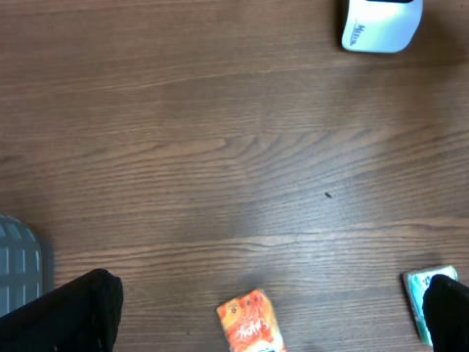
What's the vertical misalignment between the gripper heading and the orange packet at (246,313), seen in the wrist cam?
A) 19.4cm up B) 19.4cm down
B)
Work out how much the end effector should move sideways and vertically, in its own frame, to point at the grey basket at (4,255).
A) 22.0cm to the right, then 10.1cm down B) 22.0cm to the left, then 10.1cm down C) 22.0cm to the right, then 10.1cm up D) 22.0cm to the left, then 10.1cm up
B)
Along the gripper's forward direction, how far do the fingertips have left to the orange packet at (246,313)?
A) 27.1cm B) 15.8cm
B)
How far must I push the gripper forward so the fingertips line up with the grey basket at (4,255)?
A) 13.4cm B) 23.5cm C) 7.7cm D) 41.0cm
A)
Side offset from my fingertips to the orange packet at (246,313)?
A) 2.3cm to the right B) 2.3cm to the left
B)
